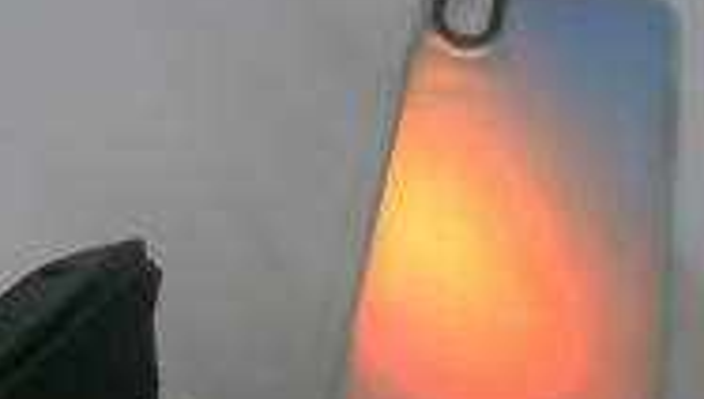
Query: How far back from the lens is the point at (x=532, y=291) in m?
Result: about 0.199 m
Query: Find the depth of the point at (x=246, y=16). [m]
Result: about 0.234 m
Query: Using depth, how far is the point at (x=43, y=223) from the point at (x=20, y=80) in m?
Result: about 0.043 m
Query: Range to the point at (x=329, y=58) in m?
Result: about 0.229 m
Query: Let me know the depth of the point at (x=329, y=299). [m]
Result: about 0.197 m
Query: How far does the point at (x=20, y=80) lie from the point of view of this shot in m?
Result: about 0.221 m
